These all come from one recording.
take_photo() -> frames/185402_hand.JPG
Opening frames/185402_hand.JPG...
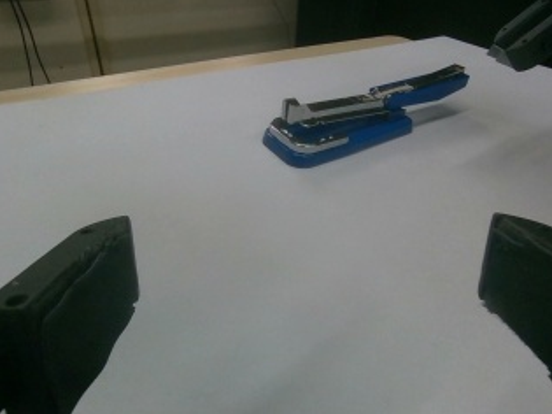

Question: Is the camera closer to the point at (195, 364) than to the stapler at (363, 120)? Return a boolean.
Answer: True

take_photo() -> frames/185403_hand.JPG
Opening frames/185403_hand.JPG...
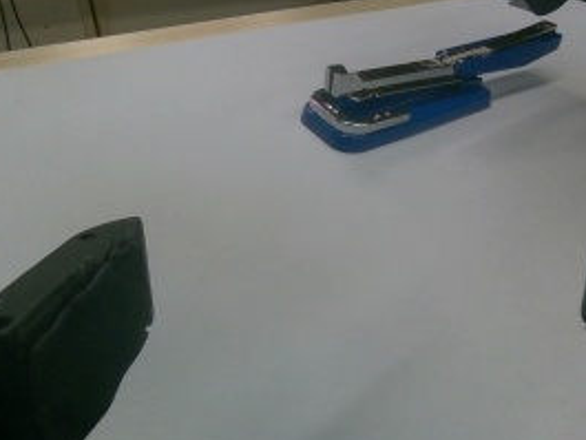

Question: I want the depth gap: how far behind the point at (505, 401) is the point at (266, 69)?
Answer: 20.6 cm.

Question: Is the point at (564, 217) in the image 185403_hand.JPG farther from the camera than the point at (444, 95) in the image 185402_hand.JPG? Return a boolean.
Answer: False

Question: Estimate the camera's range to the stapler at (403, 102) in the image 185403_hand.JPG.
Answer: 29.7 cm.

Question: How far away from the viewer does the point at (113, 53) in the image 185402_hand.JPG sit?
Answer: 138.2 cm.

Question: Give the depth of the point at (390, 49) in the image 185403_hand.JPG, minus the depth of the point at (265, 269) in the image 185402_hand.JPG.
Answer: 20.5 cm.

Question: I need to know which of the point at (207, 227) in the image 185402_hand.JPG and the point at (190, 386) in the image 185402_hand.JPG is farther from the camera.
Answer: The point at (207, 227) in the image 185402_hand.JPG.

